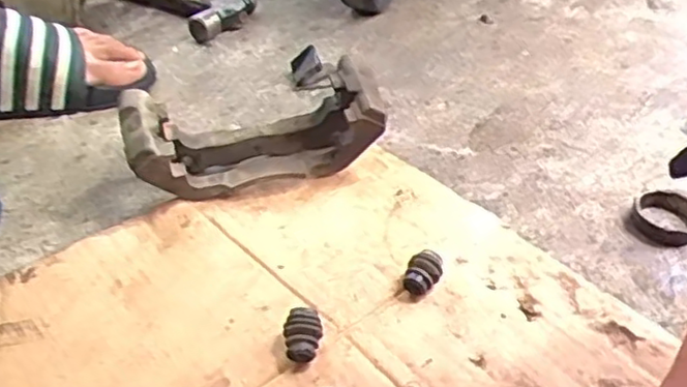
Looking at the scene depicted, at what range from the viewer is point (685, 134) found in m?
0.651

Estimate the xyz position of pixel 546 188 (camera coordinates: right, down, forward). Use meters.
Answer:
(0.163, -0.004, 0.583)

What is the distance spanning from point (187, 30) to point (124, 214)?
0.288 m

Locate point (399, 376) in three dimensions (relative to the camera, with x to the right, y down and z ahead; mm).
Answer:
(33, 107, 426)

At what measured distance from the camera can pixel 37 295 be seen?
46.6 cm

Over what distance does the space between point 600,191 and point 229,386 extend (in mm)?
338

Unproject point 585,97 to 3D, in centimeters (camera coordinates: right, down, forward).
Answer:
(22.9, -9.1, 68.8)

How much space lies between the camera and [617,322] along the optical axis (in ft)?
1.517

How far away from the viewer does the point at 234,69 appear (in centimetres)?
71.7

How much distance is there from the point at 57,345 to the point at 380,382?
19.6 centimetres

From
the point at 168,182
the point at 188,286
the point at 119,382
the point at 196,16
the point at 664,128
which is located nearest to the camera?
the point at 119,382

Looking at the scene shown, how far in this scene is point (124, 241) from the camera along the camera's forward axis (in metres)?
0.509

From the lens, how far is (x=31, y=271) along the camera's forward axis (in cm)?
48.0

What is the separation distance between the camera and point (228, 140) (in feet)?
1.890

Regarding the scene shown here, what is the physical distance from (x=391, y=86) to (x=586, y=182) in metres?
0.207

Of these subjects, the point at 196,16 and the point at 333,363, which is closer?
the point at 333,363

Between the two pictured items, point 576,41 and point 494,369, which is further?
point 576,41

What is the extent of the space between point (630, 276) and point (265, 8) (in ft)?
1.663

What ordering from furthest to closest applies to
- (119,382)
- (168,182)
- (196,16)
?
(196,16), (168,182), (119,382)

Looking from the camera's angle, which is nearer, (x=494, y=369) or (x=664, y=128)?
(x=494, y=369)

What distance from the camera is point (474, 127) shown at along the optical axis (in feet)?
2.130

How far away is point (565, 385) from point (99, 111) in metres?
0.454

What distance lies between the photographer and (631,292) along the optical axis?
497 mm
